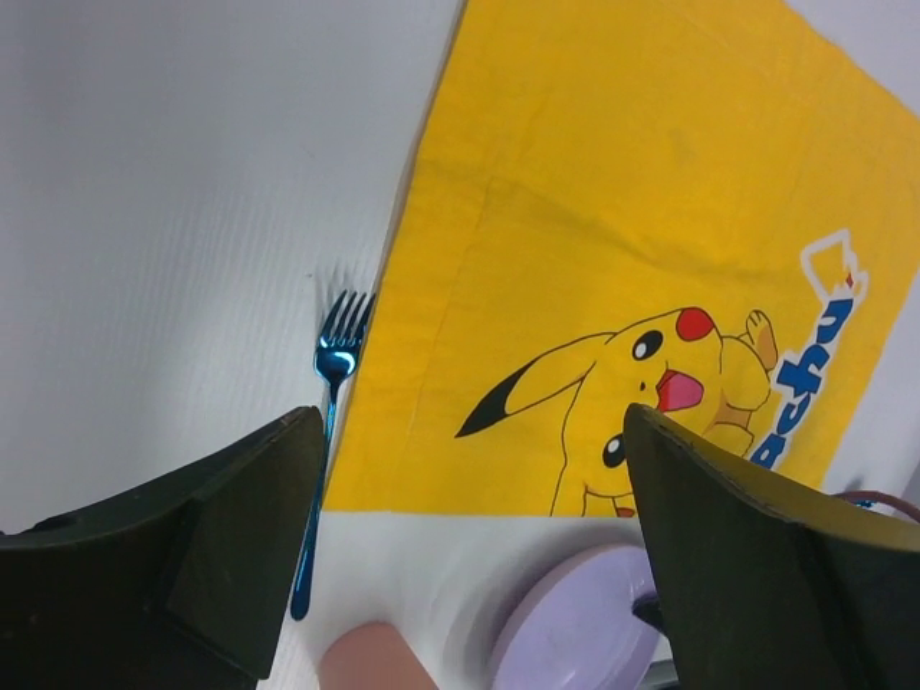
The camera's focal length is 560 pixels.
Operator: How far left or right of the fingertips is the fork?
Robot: Left 7.1 centimetres.
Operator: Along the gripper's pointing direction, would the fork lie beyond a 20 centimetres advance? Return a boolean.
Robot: False
